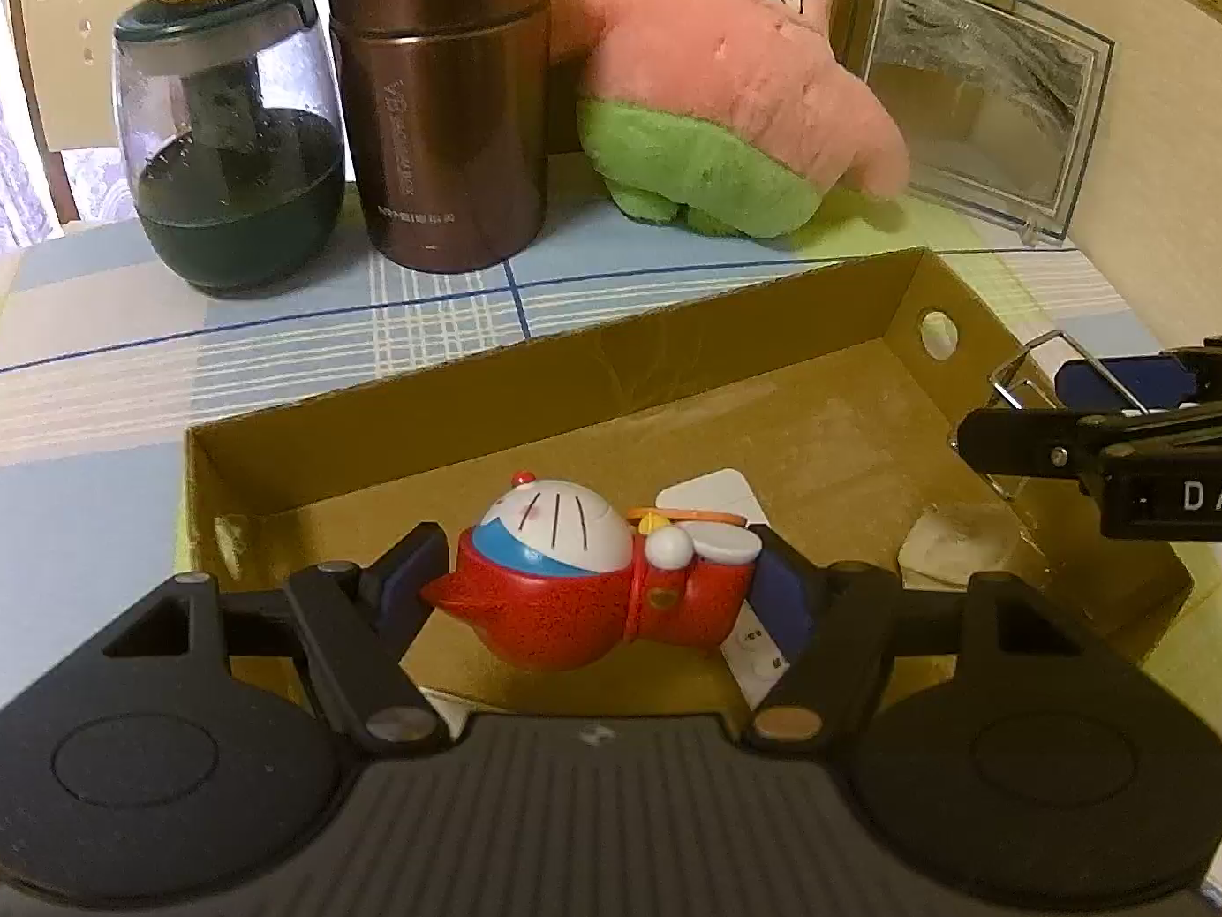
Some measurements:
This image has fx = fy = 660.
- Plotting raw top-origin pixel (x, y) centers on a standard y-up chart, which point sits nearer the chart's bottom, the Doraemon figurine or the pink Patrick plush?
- the pink Patrick plush
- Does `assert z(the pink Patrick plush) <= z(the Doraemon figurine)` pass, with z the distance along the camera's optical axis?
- no
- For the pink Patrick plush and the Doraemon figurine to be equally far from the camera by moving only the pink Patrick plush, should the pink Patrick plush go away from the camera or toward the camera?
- toward the camera
